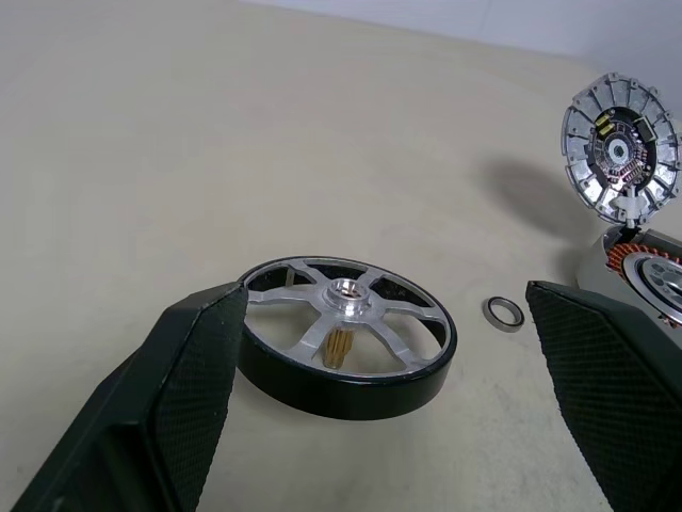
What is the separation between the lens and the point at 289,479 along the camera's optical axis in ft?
0.403

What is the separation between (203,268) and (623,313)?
0.494 feet

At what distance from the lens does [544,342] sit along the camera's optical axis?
3.71 inches

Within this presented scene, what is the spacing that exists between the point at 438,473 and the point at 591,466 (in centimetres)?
7.3

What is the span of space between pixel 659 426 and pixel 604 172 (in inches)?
8.87

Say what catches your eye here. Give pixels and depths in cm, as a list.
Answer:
- spoked rotor [347, 332]: 14.7 cm

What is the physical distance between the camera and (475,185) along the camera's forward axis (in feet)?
0.959

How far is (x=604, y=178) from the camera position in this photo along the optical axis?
9.54 inches

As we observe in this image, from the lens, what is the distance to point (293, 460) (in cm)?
12.7

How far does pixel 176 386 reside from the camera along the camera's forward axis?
0.063 meters

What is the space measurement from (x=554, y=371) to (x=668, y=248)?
208mm

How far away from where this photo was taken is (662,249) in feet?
0.780

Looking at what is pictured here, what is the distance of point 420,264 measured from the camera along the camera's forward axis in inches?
8.62

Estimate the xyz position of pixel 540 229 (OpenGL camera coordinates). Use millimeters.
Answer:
(131, 19, -272)

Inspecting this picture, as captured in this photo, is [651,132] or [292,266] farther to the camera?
[651,132]

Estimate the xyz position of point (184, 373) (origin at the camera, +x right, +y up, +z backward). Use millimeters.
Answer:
(-24, -18, -65)

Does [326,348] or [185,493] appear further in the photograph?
[326,348]

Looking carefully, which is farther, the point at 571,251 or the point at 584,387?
the point at 571,251
